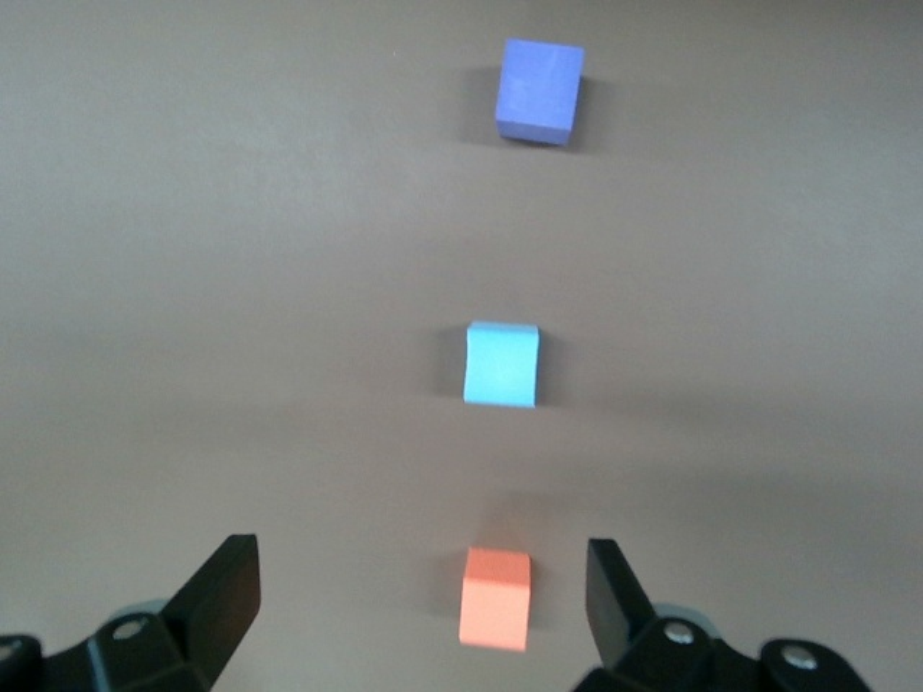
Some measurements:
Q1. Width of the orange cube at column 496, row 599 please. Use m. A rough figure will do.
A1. approximately 0.06 metres

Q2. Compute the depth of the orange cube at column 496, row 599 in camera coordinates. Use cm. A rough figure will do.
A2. approximately 50 centimetres

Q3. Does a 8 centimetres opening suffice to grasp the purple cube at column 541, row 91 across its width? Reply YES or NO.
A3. YES

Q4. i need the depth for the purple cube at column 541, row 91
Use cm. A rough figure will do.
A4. approximately 43 centimetres

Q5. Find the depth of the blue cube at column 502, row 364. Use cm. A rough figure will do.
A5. approximately 46 centimetres

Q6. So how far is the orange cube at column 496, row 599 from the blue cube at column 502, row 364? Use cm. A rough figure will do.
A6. approximately 22 centimetres

